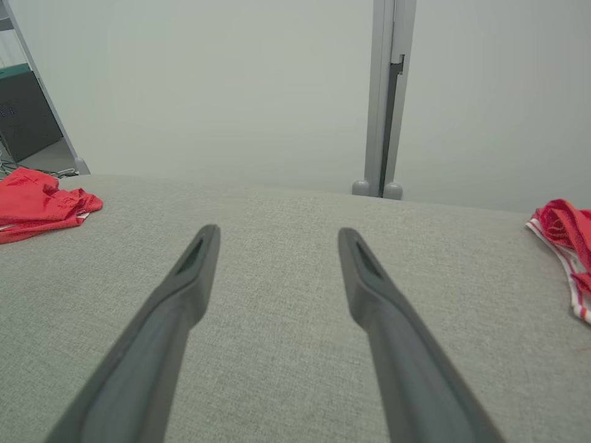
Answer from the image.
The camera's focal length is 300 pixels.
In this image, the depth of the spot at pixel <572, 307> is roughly 24.0 cm.
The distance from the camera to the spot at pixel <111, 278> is 29.7 cm.
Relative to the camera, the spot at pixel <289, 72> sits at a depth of 61.2 cm.
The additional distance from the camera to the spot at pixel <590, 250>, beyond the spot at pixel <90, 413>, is 19.8 cm.
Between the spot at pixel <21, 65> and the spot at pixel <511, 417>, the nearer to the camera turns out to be the spot at pixel <511, 417>.
